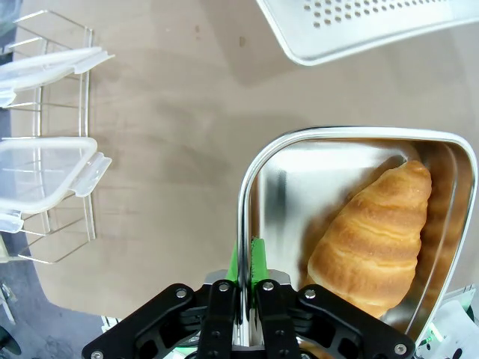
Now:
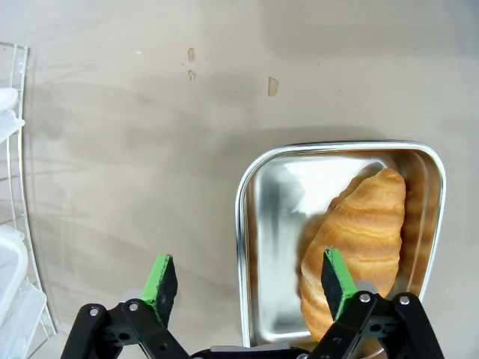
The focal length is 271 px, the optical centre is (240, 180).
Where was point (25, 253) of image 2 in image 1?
[96, 144]
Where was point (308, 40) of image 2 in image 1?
[259, 16]
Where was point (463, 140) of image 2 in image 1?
[371, 63]
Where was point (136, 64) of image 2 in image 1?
[167, 36]
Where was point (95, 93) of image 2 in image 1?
[142, 53]
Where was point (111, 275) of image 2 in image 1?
[148, 166]
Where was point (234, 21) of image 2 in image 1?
[219, 10]
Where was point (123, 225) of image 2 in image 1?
[159, 127]
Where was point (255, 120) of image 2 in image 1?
[234, 59]
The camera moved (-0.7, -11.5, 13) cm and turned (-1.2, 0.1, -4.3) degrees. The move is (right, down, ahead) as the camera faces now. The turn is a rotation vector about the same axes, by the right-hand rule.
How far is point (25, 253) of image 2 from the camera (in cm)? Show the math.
In image 1: (96, 144)
Lens distortion: too large to triangulate
Depth: about 15.0 cm
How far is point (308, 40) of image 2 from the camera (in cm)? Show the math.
In image 1: (259, 16)
Lens distortion: too large to triangulate
Depth: about 16.3 cm
